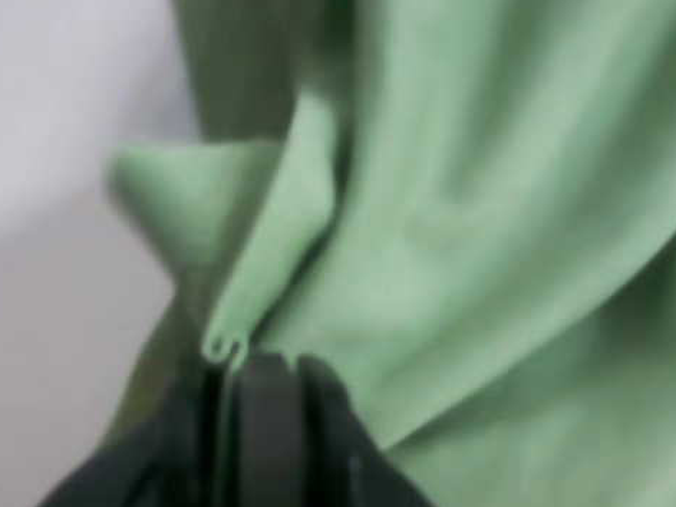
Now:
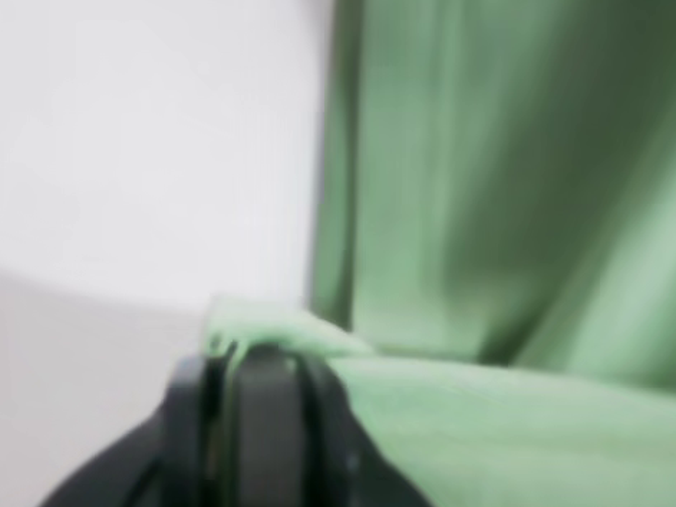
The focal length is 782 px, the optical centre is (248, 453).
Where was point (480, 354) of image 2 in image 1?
out of view
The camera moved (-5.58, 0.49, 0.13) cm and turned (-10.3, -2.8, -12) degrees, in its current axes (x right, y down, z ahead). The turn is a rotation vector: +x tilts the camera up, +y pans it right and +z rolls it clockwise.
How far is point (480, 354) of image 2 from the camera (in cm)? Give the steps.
Match in image 1: out of view, so can't triangulate
Depth by eye ≈ 16.1 cm
